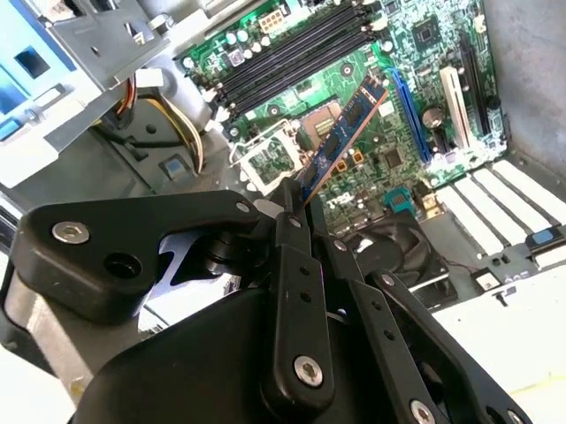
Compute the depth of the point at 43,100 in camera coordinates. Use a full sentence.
The camera sees the point at 43,100 at a depth of 16.9 centimeters.

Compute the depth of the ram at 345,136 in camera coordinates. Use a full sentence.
The camera sees the ram at 345,136 at a depth of 14.1 centimeters.

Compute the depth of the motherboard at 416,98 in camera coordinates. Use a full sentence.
The camera sees the motherboard at 416,98 at a depth of 33.0 centimeters.

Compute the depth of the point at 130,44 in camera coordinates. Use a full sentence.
The camera sees the point at 130,44 at a depth of 22.7 centimeters.

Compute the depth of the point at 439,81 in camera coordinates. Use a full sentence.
The camera sees the point at 439,81 at a depth of 32.2 centimeters.

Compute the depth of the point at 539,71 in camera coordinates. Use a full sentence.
The camera sees the point at 539,71 at a depth of 26.5 centimeters.

